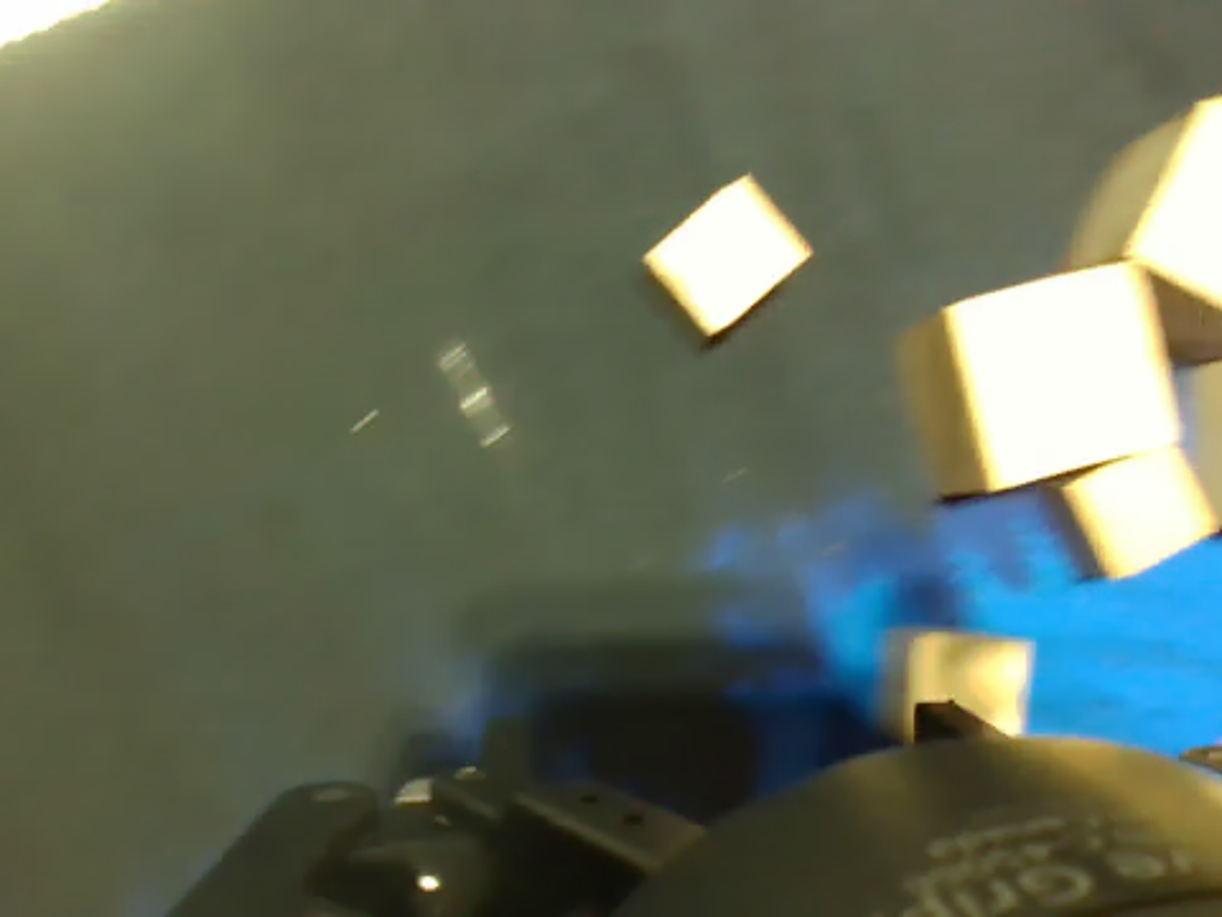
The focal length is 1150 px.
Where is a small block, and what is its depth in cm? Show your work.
Location: (724, 250)
Endpoints: (690, 216), (762, 301)
Size in pixels = √((762 - 690)² + (301 - 216)²) = 111 px
Actual size ≈ 3.1 cm
Depth = focal length × actual size / size in pixels = 1150 × 3.1 / 111 = 32.1 cm
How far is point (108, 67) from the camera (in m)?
0.35
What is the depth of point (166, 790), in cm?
34.0
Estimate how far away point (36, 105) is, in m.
0.35
